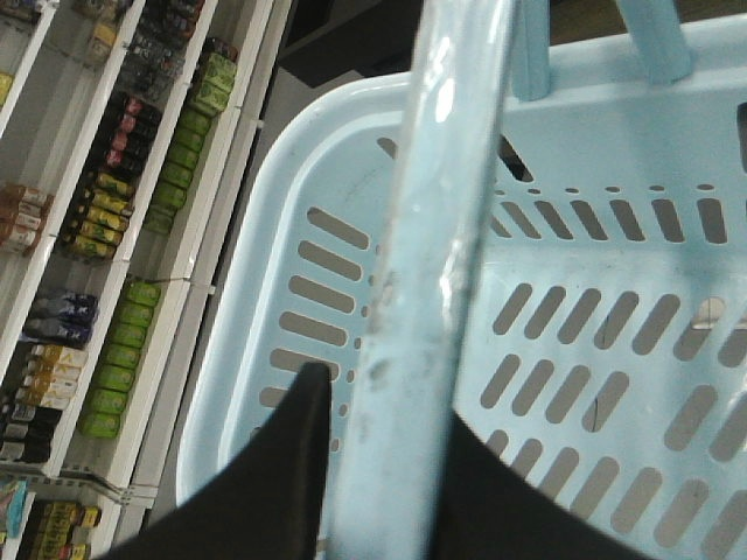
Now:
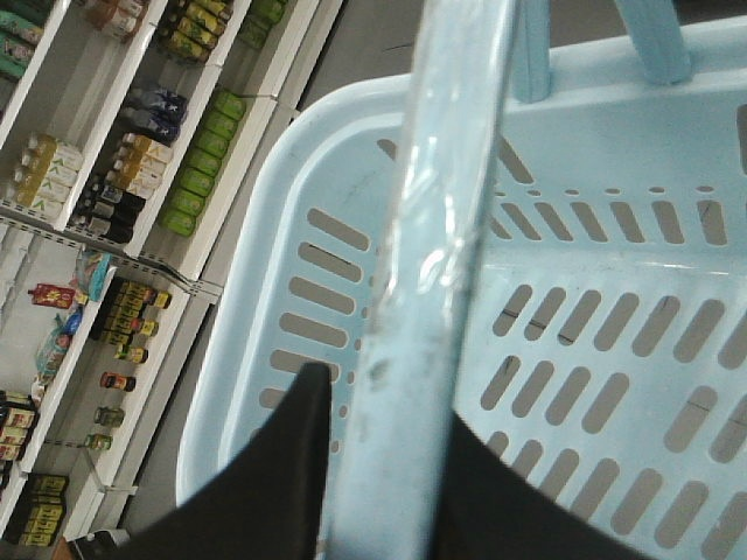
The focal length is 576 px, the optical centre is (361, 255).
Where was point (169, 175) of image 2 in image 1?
[85, 379]
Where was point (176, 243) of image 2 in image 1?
[101, 447]
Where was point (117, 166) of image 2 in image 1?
[27, 382]
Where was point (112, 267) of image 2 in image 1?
[31, 493]
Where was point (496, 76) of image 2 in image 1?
moved
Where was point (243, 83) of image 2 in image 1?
[155, 268]
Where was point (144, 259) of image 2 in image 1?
[67, 472]
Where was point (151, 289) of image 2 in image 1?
[77, 507]
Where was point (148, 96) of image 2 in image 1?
[55, 303]
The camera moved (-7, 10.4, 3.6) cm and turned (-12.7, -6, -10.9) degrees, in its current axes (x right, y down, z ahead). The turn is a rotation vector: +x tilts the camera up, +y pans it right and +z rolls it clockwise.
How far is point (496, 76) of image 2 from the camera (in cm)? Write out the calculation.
In image 1: it moved, so can't triangulate
Depth by eye ≈ 8.1 cm
